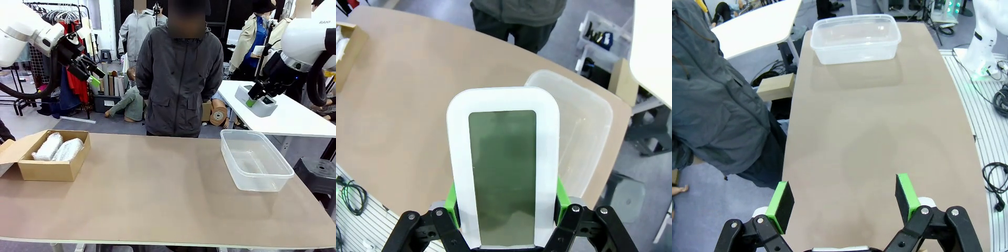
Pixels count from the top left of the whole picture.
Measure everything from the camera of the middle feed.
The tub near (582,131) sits 0.46 m from the camera.
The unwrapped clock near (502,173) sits 0.11 m from the camera.
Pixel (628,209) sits 0.90 m from the camera.
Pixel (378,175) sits 0.48 m from the camera.
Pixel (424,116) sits 0.49 m from the camera.
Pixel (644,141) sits 1.22 m from the camera.
